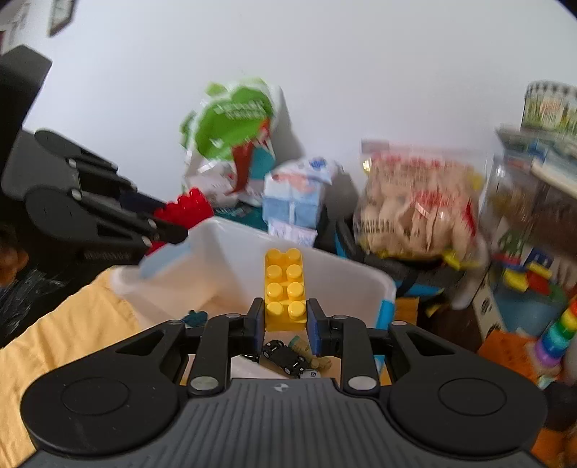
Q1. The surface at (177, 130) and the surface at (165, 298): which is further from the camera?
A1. the surface at (177, 130)

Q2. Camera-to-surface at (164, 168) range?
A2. 27.5 inches

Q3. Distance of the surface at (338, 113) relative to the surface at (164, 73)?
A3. 18.6 inches

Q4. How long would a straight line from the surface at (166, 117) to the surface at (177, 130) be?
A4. 2.1 inches

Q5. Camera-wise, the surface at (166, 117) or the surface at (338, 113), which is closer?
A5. the surface at (338, 113)

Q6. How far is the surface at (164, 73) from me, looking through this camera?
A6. 21.9 inches

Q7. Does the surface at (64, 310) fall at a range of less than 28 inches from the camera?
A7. yes

